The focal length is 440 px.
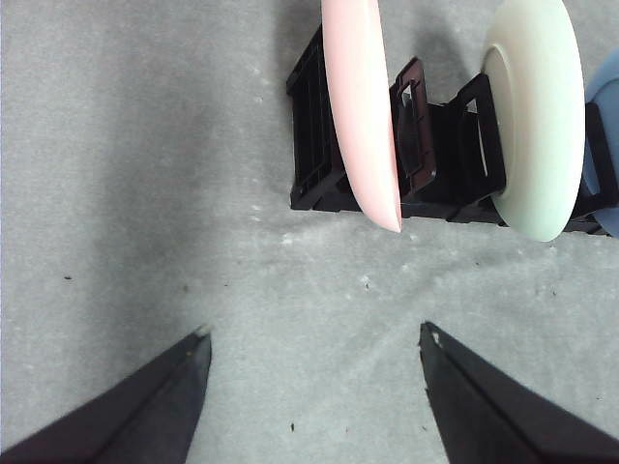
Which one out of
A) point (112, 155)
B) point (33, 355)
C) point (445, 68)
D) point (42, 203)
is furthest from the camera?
point (445, 68)

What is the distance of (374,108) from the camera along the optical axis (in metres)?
0.241

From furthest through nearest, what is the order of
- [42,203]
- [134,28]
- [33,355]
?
[134,28]
[42,203]
[33,355]

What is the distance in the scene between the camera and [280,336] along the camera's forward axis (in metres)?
0.329

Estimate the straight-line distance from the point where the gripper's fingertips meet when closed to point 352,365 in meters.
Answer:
0.235

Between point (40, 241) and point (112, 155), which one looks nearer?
point (40, 241)

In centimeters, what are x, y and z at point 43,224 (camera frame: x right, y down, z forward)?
(-17.8, -0.5, 28.7)

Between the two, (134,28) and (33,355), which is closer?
(33,355)

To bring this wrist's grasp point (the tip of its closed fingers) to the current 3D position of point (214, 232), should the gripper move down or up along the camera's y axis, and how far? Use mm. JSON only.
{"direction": "up", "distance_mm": 30}

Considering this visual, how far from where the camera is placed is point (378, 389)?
1.140 ft

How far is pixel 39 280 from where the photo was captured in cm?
27.8

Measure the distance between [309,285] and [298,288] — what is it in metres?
0.010

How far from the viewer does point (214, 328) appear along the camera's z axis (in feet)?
1.024

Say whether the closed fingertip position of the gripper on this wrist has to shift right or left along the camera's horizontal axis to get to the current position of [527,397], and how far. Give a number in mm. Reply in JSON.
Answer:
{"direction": "right", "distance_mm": 38}

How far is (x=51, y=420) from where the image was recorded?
26.1cm

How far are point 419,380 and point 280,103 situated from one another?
10.35 inches

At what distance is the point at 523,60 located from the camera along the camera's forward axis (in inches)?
11.52

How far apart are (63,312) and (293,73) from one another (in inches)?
9.98

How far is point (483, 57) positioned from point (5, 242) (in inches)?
15.15

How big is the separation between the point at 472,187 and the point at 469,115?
0.243ft

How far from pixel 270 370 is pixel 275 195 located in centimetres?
13.6

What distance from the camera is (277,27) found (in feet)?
1.329

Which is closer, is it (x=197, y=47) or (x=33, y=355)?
(x=33, y=355)

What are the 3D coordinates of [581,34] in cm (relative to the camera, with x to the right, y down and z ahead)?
(36.2, -27.2, 60.2)

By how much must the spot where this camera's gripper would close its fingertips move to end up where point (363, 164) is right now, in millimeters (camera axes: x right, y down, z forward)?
(26, -69, 131)

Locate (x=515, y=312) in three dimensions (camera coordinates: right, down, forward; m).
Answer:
(0.191, 0.077, 0.424)

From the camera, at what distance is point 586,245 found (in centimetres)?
49.0
